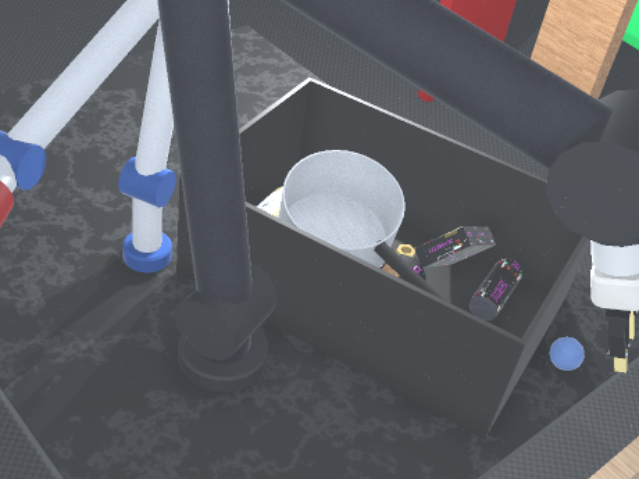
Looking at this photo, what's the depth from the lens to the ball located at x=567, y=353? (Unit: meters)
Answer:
1.45
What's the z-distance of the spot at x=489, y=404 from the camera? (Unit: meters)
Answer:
1.31
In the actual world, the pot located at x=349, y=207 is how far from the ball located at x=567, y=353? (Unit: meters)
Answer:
0.45
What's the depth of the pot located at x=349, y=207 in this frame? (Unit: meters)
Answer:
1.54
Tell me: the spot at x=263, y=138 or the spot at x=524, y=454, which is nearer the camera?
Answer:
spot at x=263, y=138
